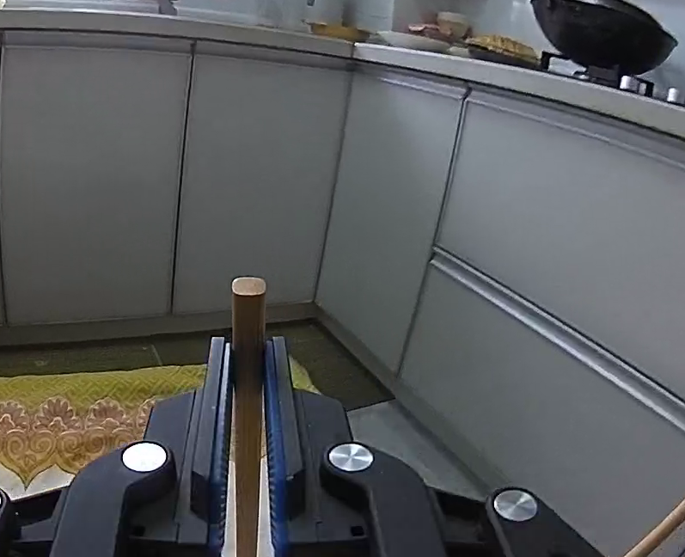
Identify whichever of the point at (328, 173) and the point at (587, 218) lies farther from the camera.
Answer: The point at (328, 173)
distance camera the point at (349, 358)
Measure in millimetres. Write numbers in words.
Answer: One thousand four hundred two millimetres
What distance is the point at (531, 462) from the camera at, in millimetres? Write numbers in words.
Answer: Eight hundred eighty-one millimetres
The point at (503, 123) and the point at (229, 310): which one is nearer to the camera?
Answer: The point at (503, 123)
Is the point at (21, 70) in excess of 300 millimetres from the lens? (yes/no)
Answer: Yes
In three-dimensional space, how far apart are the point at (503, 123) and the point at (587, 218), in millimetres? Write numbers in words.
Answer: Two hundred thirty-four millimetres
